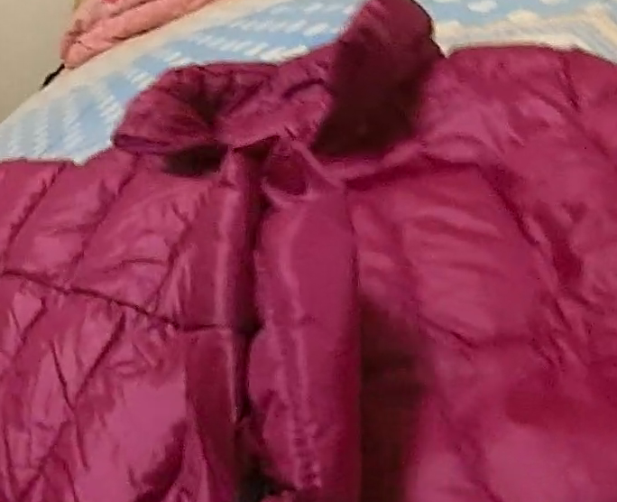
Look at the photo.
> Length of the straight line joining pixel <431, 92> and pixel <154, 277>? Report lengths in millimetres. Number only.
198
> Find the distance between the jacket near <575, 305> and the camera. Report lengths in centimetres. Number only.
16.4
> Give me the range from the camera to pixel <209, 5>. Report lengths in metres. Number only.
1.119
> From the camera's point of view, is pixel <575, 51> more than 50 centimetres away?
nope
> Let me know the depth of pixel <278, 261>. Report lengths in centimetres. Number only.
11.8
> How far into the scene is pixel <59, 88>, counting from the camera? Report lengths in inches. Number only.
43.6
